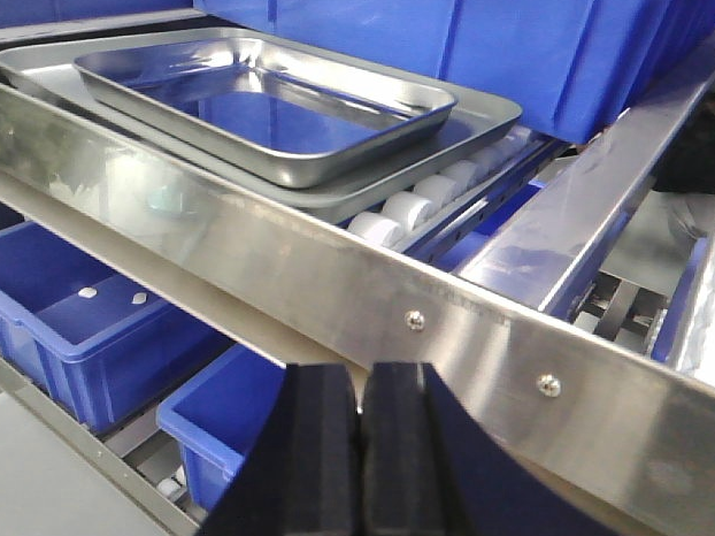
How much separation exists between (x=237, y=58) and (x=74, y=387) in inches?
19.63

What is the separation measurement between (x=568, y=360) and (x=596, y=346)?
11 millimetres

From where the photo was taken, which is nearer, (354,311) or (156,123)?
(354,311)

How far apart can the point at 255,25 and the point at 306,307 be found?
411 mm

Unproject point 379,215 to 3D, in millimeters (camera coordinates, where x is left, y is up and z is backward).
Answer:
(-13, 30, -322)

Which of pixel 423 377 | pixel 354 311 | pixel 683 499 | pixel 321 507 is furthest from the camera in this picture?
pixel 354 311

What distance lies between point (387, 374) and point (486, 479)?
0.113 ft

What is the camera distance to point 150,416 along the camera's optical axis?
0.858 meters

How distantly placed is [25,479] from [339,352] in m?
0.916

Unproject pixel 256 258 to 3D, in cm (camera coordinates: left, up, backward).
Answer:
(5.3, 0.5, -30.1)

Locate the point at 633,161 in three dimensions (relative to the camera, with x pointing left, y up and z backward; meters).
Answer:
(-0.165, 0.064, -0.341)

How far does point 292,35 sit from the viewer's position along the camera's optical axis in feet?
1.839

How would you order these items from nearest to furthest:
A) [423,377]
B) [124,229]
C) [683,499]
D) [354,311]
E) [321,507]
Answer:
[321,507] → [423,377] → [683,499] → [354,311] → [124,229]

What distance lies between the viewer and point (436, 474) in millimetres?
81

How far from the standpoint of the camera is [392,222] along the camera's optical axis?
30.9 cm

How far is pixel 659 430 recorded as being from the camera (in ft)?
0.616

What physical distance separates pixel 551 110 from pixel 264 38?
11.38 inches

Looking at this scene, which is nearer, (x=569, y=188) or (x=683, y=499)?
(x=683, y=499)

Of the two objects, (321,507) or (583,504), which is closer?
(321,507)

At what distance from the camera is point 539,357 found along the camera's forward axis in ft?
0.665

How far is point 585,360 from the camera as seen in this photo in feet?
0.633

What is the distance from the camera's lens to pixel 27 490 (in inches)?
37.36

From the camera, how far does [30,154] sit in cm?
39.6
